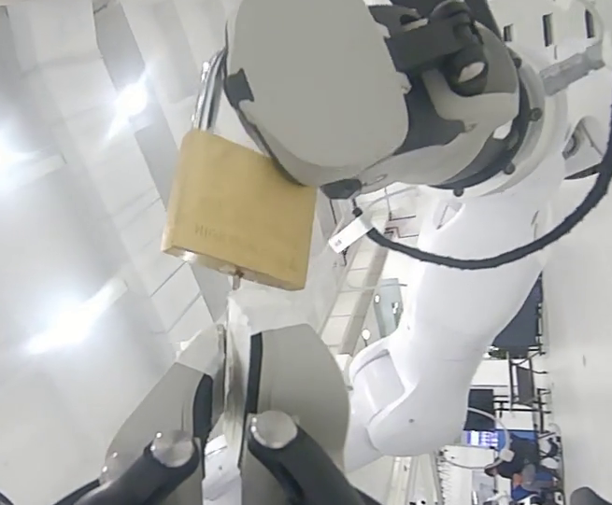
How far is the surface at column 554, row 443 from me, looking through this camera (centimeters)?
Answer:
Approximately 465.5 cm.
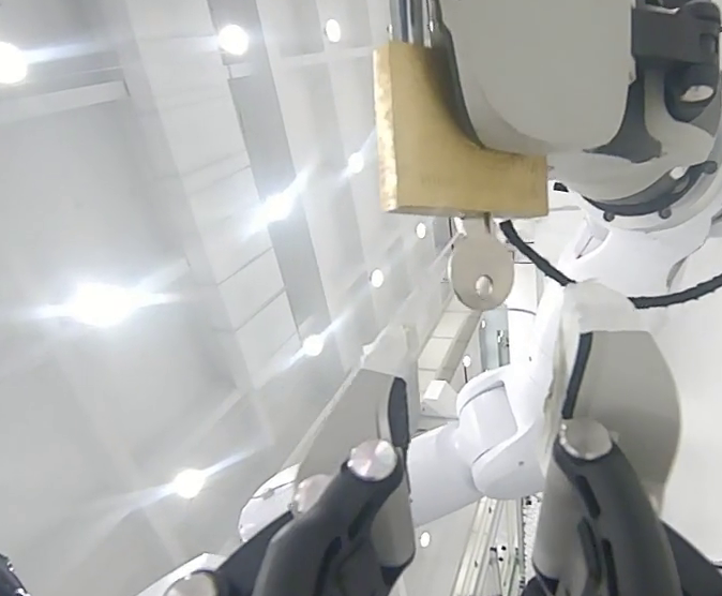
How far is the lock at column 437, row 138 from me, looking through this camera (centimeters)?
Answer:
Approximately 12.3 cm.
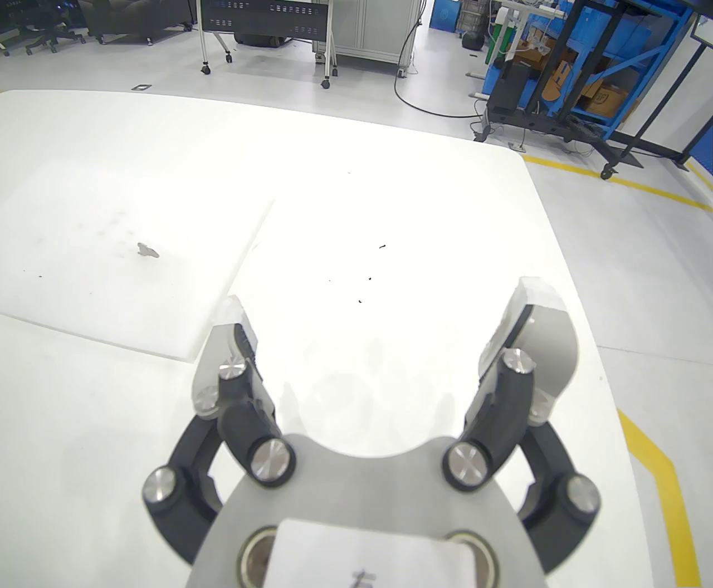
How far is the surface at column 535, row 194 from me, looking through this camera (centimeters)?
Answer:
Approximately 37.3 cm.
